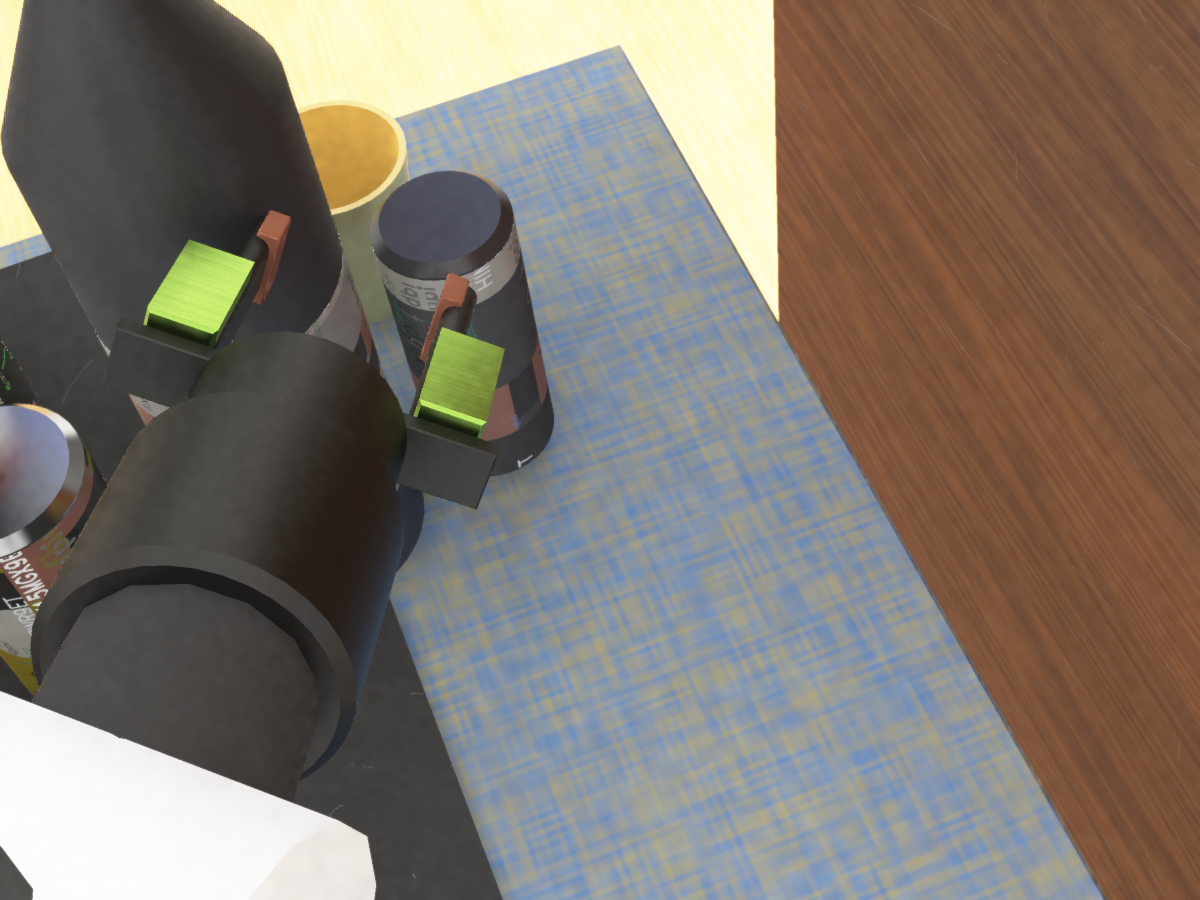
Work out how far the can at (484, 253) is from the camera's viewpoint.
A. 40.6 in
B. 24.0 in
C. 115.9 in
D. 68.6 in
Answer: B
How far is the can at (484, 253) away from the spot at (309, 843)?
A. 8.1 in
B. 13.7 in
Answer: B
How far apart, point to point, are the spot at (462, 345) and the spot at (396, 110)?
A. 52.2 in
B. 209.5 in
C. 104.6 in
D. 419.7 in
Answer: A
The spot at (462, 345) is how far from the camera?
A. 19.1 in
B. 11.6 in
C. 31.3 in
Answer: A
how far away is the spot at (746, 172) from the camera in this shot
A. 65.4 in
B. 33.2 in
Answer: A
From the camera's point of view, is the spot at (997, 478) or the spot at (396, 110) farther away?
A. the spot at (997, 478)
B. the spot at (396, 110)
Answer: B
The spot at (309, 843) is how far from the camera?
A. 11.4 in
B. 24.9 in
C. 16.8 in
D. 7.7 in
Answer: A
How far is the spot at (367, 124) from where the picture was taken?
A. 29.0 in
B. 50.4 in
C. 87.5 in
Answer: A
